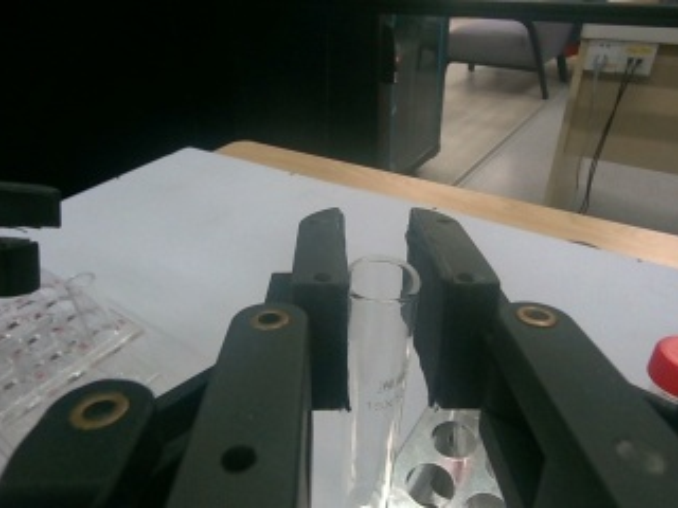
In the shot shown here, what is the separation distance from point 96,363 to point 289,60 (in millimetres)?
1407

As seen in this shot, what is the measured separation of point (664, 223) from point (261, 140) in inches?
61.58

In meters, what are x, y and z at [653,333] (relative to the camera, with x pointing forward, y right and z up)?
(0.340, 0.236, -0.060)

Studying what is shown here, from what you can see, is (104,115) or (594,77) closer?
(104,115)

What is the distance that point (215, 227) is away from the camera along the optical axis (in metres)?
0.498

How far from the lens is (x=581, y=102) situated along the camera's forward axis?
1420mm

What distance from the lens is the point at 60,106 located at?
1.024 m

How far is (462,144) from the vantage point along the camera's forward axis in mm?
2560

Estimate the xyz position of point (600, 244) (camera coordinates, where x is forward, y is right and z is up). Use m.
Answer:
(0.472, 0.271, 0.010)

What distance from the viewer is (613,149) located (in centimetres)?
142.6

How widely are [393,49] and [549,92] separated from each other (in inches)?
95.71

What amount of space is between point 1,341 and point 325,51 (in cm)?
135.0

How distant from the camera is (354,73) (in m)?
1.513

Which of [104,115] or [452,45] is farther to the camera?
[452,45]

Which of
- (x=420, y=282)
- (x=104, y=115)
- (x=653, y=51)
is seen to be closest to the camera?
(x=420, y=282)

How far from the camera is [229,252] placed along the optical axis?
1.492 feet

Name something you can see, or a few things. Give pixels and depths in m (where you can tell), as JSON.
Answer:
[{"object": "clear uncapped tube", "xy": [380, 358]}, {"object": "metal rack", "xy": [445, 470], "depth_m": 0.181}]

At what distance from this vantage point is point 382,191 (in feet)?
1.929
